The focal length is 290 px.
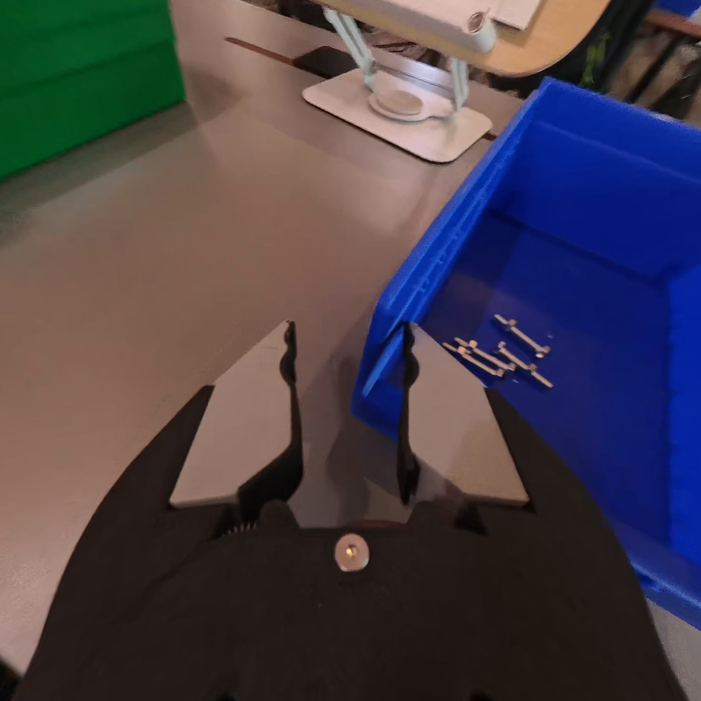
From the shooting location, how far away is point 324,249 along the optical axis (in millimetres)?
254

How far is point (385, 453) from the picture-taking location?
0.176m

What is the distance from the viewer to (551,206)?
0.277m

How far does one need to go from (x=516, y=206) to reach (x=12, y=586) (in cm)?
42.8

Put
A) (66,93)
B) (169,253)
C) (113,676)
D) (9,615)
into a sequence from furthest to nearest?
(66,93) > (169,253) > (9,615) > (113,676)

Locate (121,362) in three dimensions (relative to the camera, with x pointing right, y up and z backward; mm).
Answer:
(-143, -7, -184)

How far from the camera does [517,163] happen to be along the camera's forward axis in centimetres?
26.6

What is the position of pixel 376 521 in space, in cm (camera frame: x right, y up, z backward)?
(1.3, -8.6, -14.8)

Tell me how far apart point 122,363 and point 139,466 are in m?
0.151

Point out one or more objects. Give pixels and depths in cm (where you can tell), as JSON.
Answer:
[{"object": "bolts", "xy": [517, 360], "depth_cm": 21.0}, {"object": "blue bin", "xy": [436, 280]}]

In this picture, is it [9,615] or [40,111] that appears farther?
[40,111]

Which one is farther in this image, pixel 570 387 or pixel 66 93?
pixel 66 93

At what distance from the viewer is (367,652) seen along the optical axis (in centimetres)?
4.0

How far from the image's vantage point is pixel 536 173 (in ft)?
0.869

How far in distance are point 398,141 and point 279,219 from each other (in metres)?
0.200

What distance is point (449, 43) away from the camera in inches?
9.77

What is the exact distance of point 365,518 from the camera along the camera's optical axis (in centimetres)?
15.8

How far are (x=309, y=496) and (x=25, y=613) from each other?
125 mm
